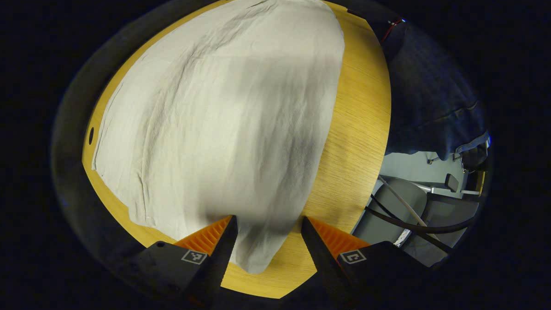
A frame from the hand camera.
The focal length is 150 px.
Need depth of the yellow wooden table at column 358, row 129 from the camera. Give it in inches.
About 5.4 inches from the camera.
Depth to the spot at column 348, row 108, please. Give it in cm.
I'd say 13.6 centimetres.
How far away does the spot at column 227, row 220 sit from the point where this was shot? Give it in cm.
Estimated at 12.4 centimetres.
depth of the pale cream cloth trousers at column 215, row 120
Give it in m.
It's roughly 0.133 metres from the lens.
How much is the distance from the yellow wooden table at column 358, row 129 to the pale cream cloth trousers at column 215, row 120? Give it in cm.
Straight line: 14.6 centimetres.
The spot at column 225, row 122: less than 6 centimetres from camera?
no
